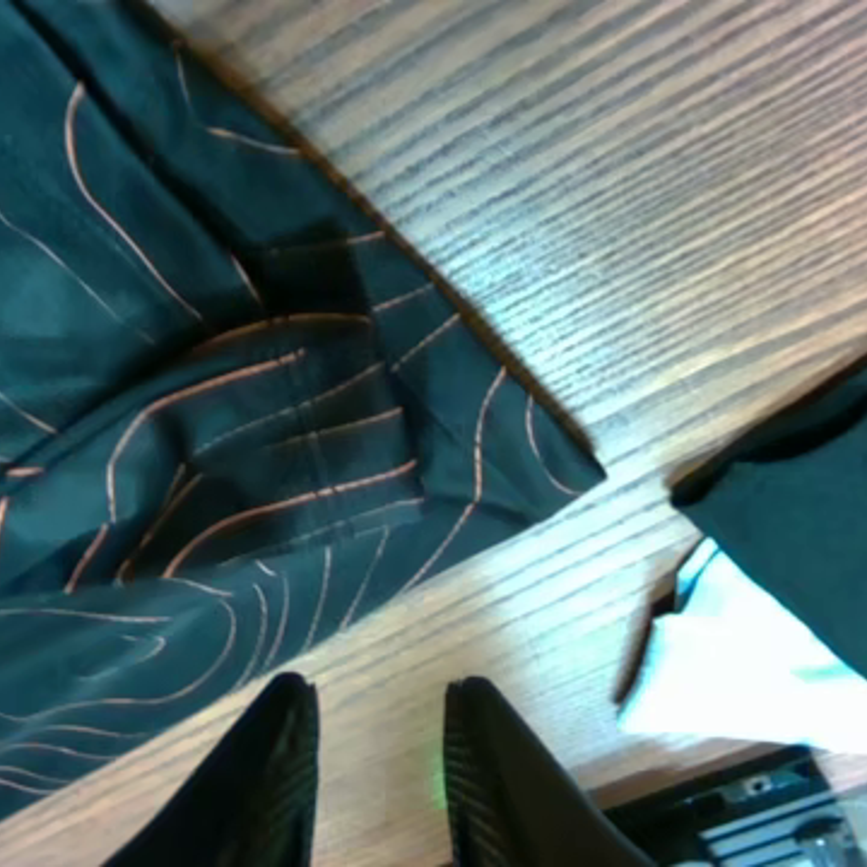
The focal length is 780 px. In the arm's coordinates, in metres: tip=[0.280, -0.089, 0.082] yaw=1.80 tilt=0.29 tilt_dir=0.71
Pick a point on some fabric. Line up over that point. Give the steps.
Fabric: at (73, 417)
Going straight down, the gripper lands at: (325, 352)
Offset right in the picture ~ -0.053 m
Offset up in the picture ~ -0.014 m
Picture right, in the arm's axes = (cos(yaw), sin(yaw)) = (cos(1.80), sin(1.80)) = (-0.227, 0.974)
Picture up, in the arm's axes = (-sin(yaw), cos(yaw)) = (-0.974, -0.227)
Move = offset right * picture right + offset up * picture up = -0.053 * (-0.227, 0.974) + (-0.014) * (-0.974, -0.227) = (0.026, -0.048) m
Goal = tip + move = (0.280, -0.089) + (0.026, -0.048) = (0.306, -0.137) m
Length of the move = sqrt(0.026**2 + (-0.048)**2) = 0.055 m
Lined up to begin with (within 0.02 m)? 0.055 >= 0.02, so no
